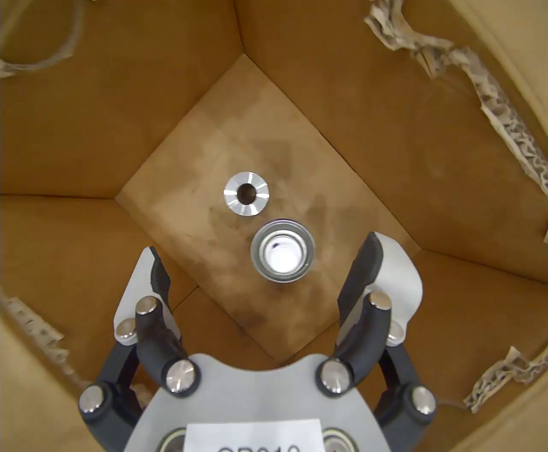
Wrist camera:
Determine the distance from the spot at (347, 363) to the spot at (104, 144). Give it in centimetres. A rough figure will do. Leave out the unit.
22
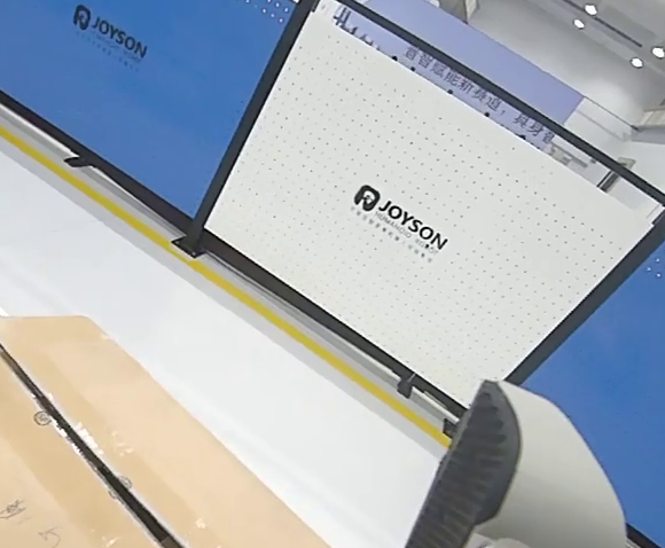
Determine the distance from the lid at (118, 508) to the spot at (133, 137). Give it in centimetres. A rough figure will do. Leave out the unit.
242
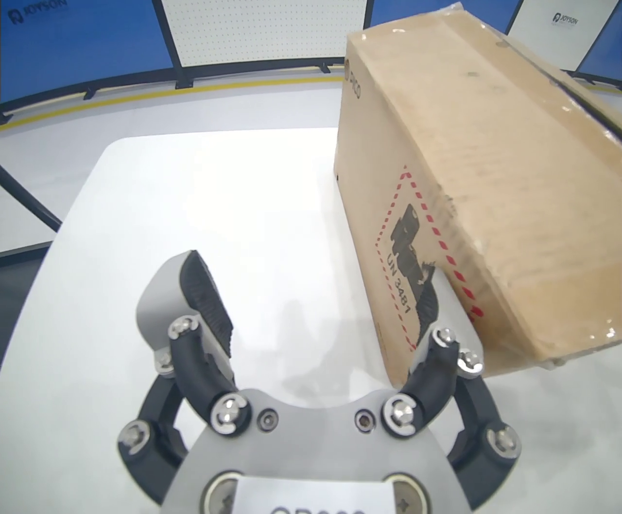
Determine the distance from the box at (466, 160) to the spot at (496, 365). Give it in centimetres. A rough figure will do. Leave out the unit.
10
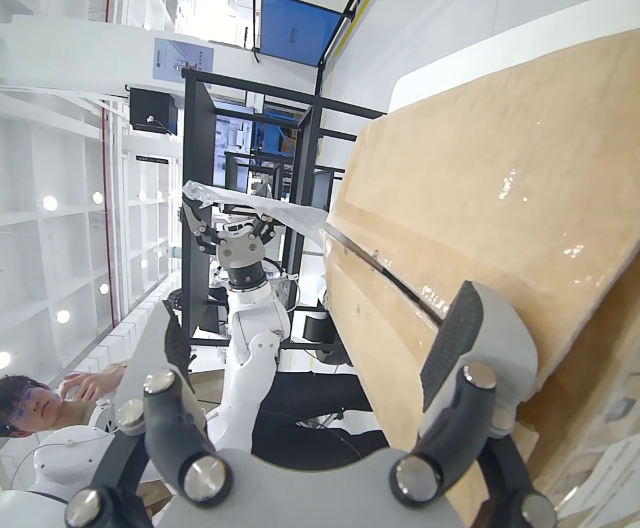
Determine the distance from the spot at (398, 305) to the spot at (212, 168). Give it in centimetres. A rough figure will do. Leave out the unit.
99
